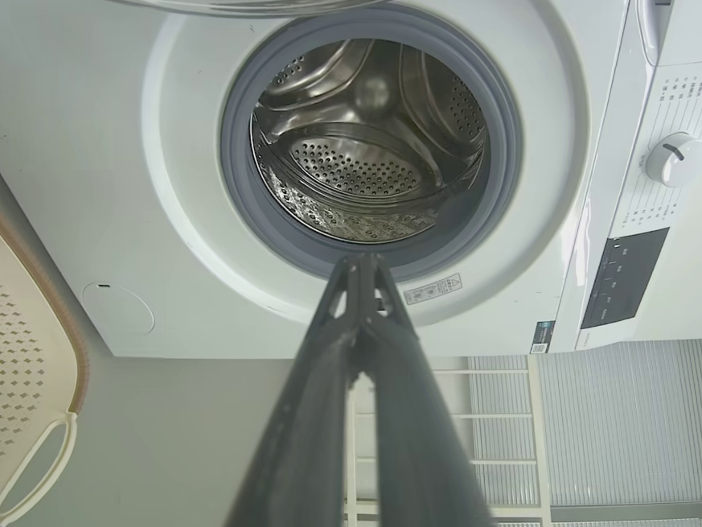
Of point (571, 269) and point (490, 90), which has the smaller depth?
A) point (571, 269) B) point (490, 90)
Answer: B)
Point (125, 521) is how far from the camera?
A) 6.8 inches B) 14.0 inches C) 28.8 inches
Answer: C)
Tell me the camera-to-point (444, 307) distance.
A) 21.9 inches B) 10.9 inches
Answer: A)
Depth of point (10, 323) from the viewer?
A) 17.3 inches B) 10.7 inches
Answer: A)
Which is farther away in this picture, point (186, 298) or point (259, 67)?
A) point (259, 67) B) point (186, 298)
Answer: B)
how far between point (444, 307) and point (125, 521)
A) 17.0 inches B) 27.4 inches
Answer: B)
